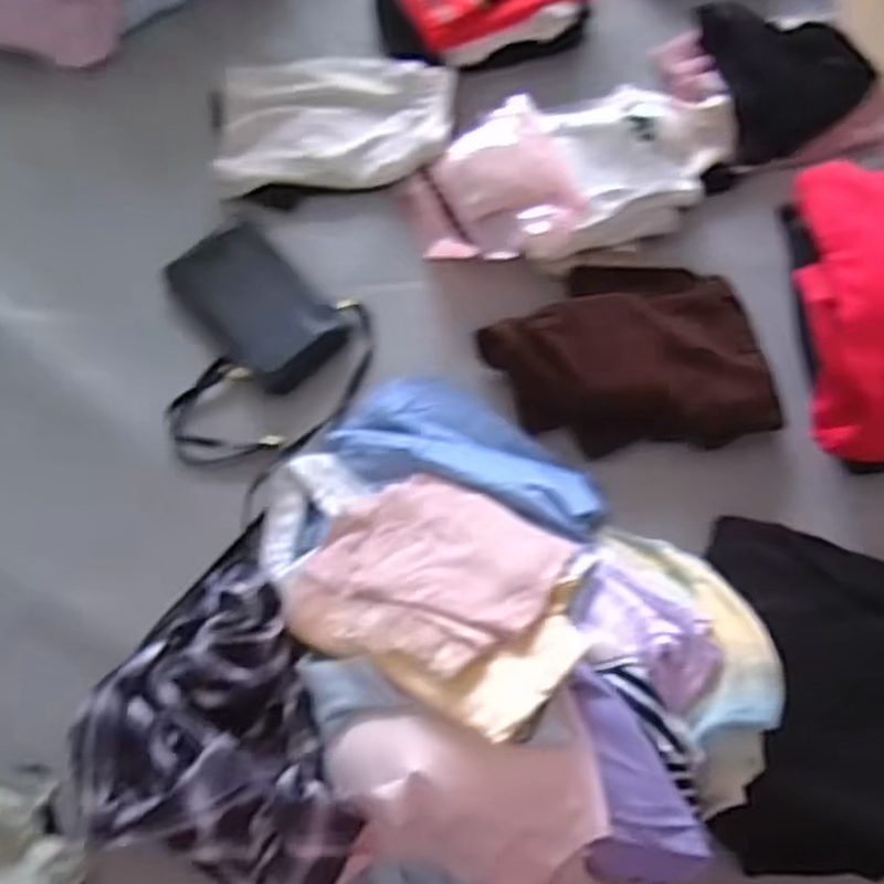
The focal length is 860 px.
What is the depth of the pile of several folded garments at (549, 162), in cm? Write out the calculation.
Opposite edges: (404, 185), (732, 158)
Real size ≈ 35.5 cm
Apparent size = √((732 - 404)² + (185 - 158)²) = 329 px
Distance from the camera = focal length × real size / apparent size = 860 × 35.5 / 329 = 92.8 cm
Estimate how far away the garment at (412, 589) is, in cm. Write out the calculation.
Opposite edges: (330, 526), (527, 632)
Real size ≈ 19.5 cm
Apparent size = √((527 - 330)² + (632 - 526)²) = 224 px
Distance from the camera = focal length × real size / apparent size = 860 × 19.5 / 224 = 74.9 cm
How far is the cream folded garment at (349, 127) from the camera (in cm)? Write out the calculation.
Opposite edges: (219, 132), (452, 115)
Real size ≈ 26.4 cm
Apparent size = √((452 - 219)² + (132 - 115)²) = 234 px
Distance from the camera = focal length × real size / apparent size = 860 × 26.4 / 234 = 97.0 cm
